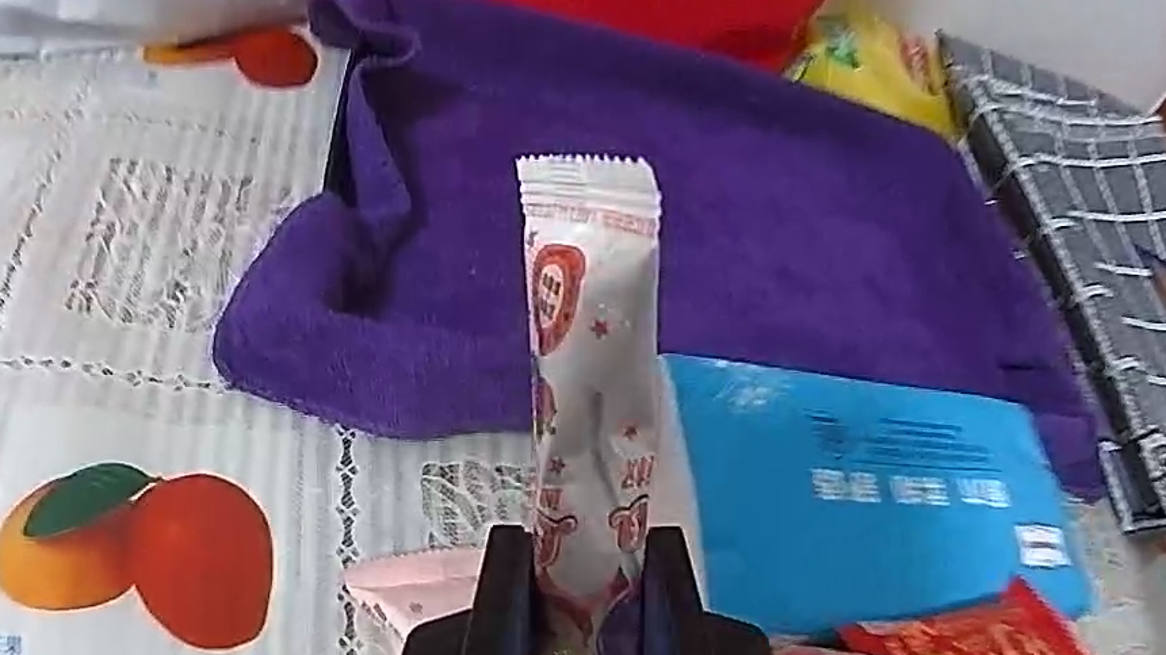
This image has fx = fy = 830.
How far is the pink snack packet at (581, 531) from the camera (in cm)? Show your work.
True size ~ 1.5 cm
Edges: (532, 532), (646, 530)
Size in pixels = sqrt((646 - 532)**2 + (532 - 530)**2) = 114 px
Depth = focal length * true size / size in pixels = 830 * 1.5 / 114 = 10.9 cm
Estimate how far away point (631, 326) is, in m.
0.103
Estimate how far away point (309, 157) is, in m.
0.316
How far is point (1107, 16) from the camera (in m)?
0.532
